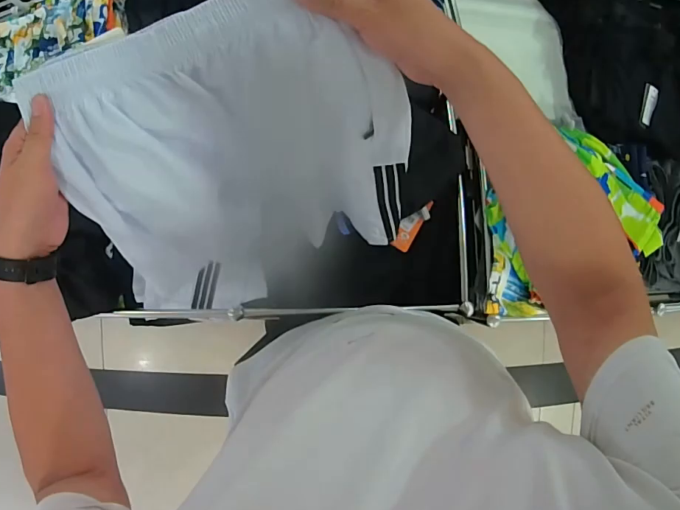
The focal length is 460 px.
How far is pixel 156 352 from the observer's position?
1.563 metres

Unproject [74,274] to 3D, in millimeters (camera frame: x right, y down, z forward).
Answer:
(-450, 30, 680)

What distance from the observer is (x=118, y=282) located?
0.774m

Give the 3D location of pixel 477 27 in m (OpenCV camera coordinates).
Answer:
(0.329, -0.510, 0.906)

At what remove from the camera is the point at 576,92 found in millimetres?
857

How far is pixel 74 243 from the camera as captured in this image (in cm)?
69.0

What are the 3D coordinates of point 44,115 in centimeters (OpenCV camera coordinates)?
(-20.9, -10.6, 26.7)

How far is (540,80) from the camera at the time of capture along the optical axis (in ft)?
2.932

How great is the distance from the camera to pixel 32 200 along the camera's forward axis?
10.65 inches

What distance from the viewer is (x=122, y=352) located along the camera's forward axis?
1575 mm

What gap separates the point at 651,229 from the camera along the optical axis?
26.56 inches

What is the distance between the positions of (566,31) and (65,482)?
1.183 metres

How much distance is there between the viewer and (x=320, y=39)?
12.42 inches
